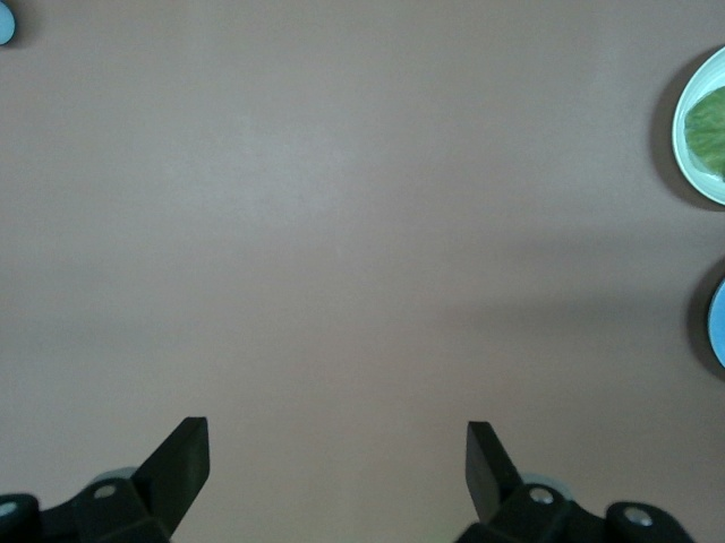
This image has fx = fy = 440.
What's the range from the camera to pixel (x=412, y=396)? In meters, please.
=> It's 0.618m away.
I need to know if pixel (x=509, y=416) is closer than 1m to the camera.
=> yep
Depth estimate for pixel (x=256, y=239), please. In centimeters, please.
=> 60.5cm.
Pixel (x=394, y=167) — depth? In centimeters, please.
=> It's about 57.1cm away.
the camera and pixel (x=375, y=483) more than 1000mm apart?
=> nope
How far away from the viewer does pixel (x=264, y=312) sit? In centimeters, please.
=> It's about 62.1cm away.
